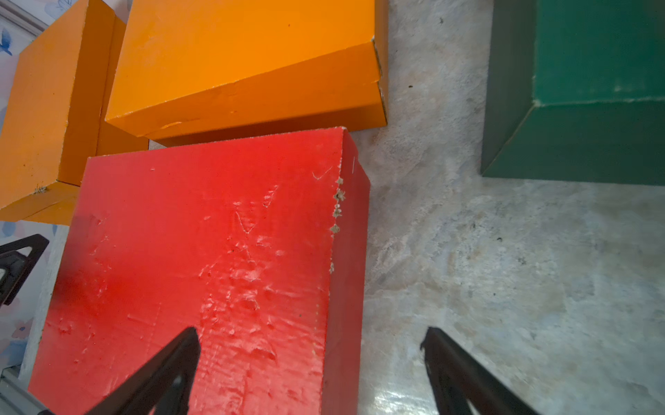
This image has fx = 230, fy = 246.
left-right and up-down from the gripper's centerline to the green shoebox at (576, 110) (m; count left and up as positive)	(-0.13, 0.08)
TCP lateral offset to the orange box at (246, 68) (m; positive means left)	0.07
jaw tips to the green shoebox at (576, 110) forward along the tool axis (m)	0.06
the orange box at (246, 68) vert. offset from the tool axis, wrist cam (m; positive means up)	0.10
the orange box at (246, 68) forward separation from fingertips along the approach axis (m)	0.17
